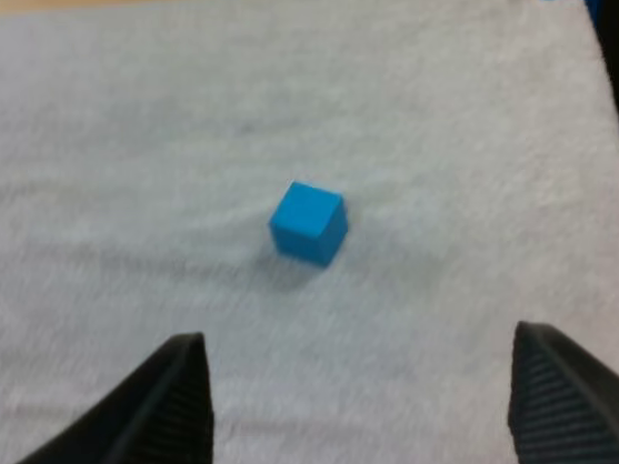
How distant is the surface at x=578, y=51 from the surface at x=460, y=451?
0.358 metres
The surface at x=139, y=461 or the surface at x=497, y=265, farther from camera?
the surface at x=497, y=265
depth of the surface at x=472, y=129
0.536 metres
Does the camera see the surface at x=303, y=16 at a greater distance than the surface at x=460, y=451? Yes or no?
yes
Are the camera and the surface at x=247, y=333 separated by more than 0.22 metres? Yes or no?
yes
